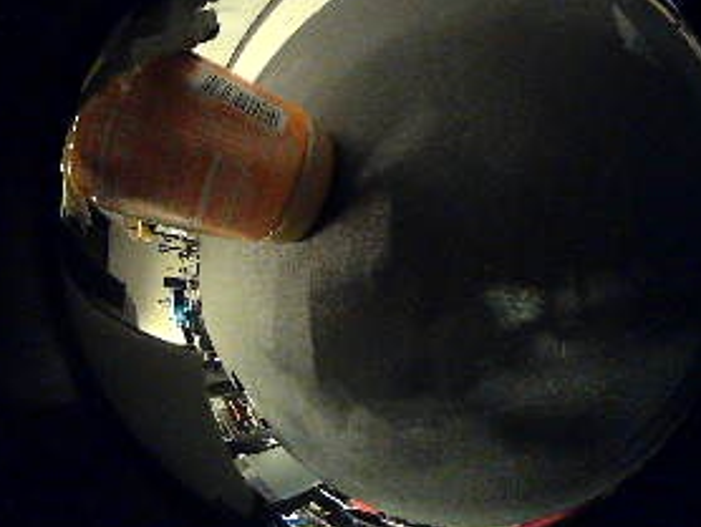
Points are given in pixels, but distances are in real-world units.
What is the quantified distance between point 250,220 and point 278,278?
0.048 meters

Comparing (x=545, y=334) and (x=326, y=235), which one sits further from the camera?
(x=326, y=235)

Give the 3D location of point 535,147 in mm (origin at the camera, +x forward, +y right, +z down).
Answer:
(33, 54, -31)

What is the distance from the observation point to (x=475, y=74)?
4.0 centimetres

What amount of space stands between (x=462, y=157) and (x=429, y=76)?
0.151 feet

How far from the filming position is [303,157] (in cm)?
7.4

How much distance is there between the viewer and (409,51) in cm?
5.7

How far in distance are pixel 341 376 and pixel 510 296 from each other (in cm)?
7.7

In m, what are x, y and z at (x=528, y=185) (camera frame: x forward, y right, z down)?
(0.037, 0.050, -0.020)

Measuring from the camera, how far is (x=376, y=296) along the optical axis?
0.240 ft

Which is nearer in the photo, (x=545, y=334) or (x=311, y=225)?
(x=545, y=334)

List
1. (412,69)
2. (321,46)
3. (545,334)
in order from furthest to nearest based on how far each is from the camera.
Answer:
(321,46)
(412,69)
(545,334)

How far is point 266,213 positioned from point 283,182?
14 mm

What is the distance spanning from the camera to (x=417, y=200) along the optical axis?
62 mm

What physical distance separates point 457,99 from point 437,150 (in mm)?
24

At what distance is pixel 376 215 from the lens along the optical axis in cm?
7.3

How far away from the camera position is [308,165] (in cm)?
7.7

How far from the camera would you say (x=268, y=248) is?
125mm

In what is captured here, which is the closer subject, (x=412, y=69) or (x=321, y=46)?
(x=412, y=69)

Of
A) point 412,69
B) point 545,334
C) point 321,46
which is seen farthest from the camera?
point 321,46

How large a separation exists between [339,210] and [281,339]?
85 millimetres

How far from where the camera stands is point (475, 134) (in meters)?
0.045

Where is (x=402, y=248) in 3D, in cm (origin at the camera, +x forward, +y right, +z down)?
(6.6, 1.8, -0.5)
